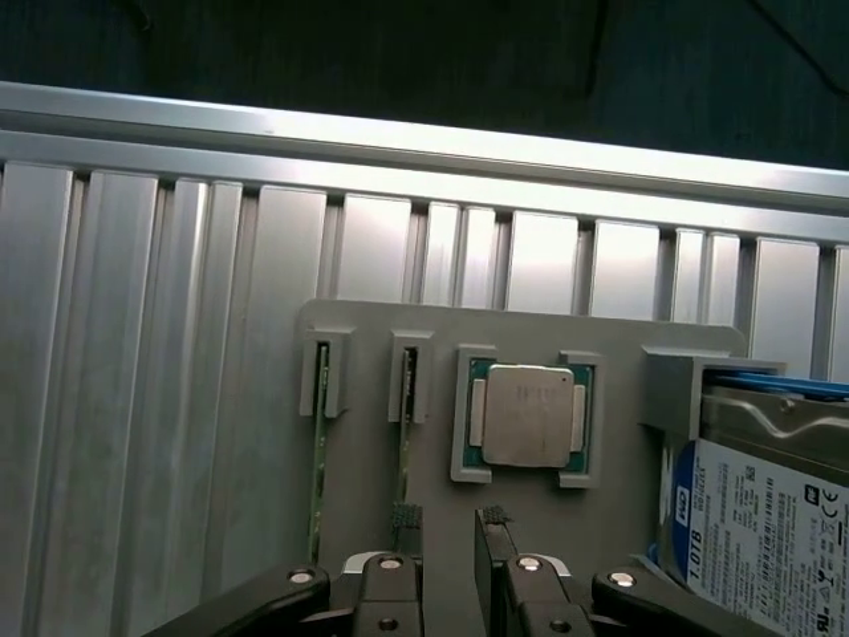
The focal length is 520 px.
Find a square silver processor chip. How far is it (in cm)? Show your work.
Position in the image: (528, 398)
Edge pixels: (525, 467), (531, 366)
Apparent span = √((531 - 525)² + (467 - 366)²) = 101 px
Physical span ≈ 4.3 cm
Distance from the camera = focal length · physical span / apparent span = 520 · 4.3 / 101 = 22.1 cm
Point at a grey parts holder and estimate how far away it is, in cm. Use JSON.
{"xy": [588, 527], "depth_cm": 23.6}
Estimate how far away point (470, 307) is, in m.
0.246
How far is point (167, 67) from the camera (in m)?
1.063
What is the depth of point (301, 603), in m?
0.094
